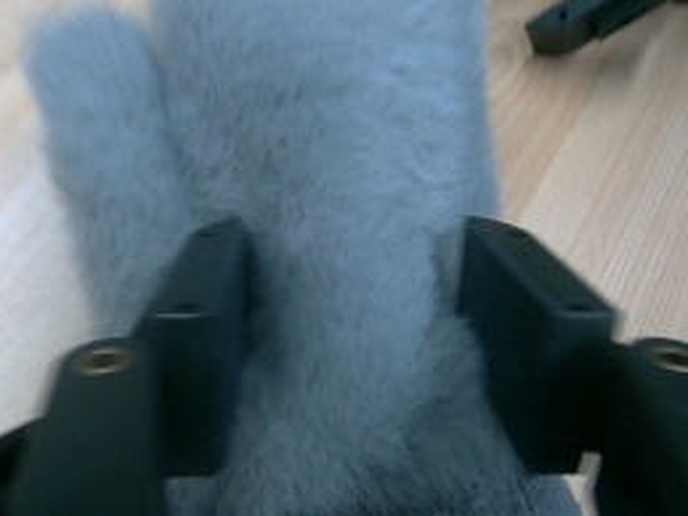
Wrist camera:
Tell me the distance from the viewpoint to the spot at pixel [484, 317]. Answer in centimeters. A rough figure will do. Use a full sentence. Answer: The spot at pixel [484, 317] lies at roughly 10 centimeters from the camera.
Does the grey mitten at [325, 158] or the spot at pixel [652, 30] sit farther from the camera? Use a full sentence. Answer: Looking at the grey mitten at [325, 158] and the spot at pixel [652, 30], the one further back is the spot at pixel [652, 30].
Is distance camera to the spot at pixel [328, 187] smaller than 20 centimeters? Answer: Yes
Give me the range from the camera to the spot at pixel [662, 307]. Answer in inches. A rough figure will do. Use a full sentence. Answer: The z-distance from the camera to the spot at pixel [662, 307] is 7 inches.
